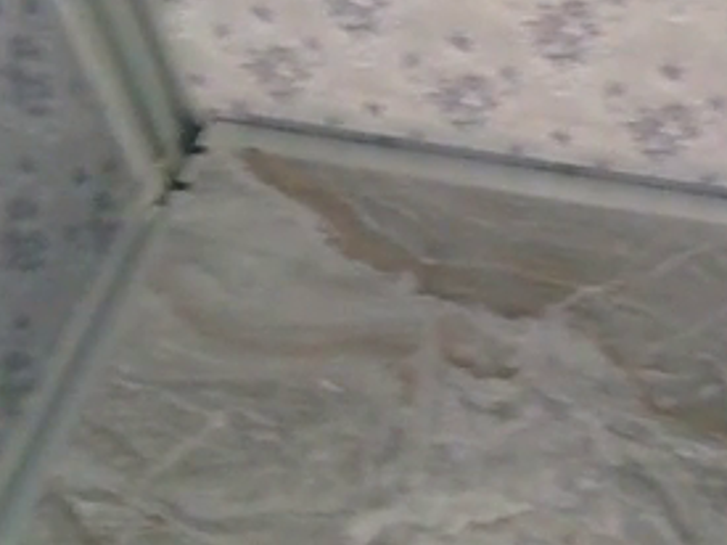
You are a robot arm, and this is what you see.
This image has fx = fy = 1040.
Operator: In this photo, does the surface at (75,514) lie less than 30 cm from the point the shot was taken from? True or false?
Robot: false
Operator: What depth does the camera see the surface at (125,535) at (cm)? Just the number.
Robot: 51.7
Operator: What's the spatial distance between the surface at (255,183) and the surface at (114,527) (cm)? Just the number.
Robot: 21.4
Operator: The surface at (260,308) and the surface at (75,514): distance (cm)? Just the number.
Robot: 13.8
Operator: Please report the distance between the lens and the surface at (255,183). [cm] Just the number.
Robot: 63.1
